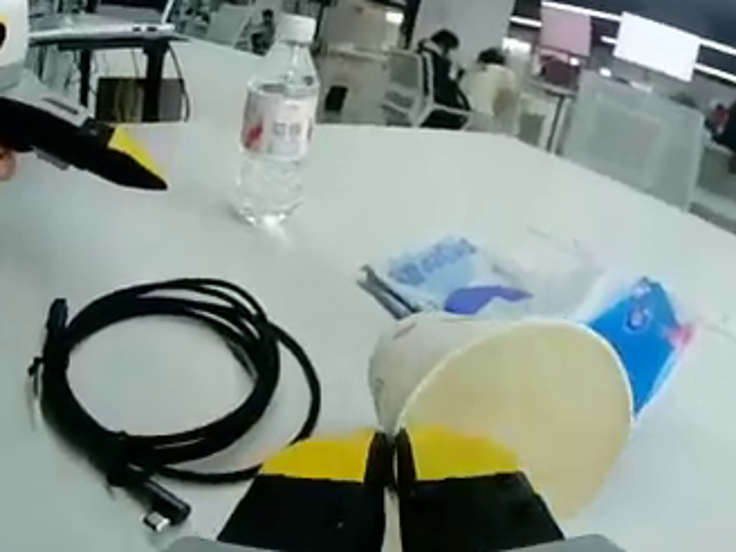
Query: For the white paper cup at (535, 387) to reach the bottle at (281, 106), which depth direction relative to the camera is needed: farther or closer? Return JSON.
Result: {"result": "farther"}
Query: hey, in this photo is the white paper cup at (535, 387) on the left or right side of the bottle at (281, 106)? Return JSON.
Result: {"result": "right"}
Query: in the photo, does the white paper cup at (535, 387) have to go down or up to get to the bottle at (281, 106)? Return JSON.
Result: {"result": "up"}
